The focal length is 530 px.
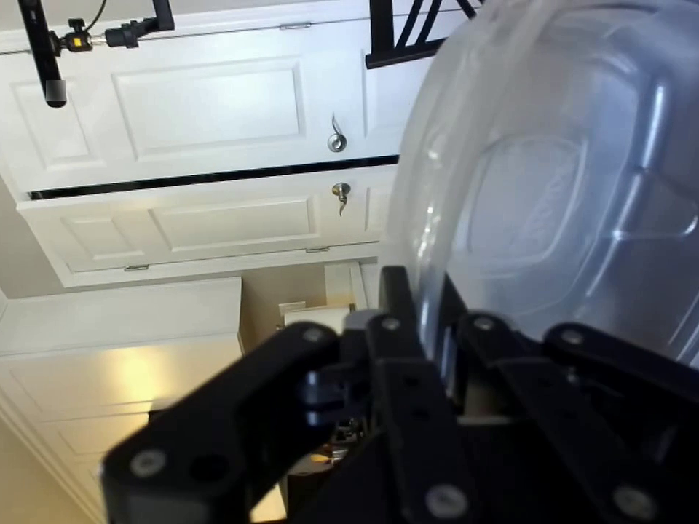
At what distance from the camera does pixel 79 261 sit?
6.554 ft

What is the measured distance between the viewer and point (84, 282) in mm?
2049

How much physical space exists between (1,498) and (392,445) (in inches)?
92.33

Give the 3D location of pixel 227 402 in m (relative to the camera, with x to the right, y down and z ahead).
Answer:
(-0.023, 0.027, 0.100)

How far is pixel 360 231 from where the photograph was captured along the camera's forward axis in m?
2.06

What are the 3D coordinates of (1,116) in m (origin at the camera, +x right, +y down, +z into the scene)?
(-1.055, -0.444, 1.566)

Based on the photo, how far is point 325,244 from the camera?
2.07 metres

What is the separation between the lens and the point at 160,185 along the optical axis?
1821mm

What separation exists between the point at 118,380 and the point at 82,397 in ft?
0.57

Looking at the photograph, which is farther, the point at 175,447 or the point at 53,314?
the point at 53,314

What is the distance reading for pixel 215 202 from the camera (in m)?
1.88

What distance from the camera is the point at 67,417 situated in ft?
6.80

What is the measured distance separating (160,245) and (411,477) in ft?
6.70

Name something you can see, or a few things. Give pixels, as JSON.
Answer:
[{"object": "plastic bowl", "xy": [523, 207]}]

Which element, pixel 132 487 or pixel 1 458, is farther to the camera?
pixel 1 458

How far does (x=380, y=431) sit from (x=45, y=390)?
2.23 metres

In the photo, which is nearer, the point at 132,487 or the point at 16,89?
the point at 132,487

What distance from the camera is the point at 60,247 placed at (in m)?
1.95
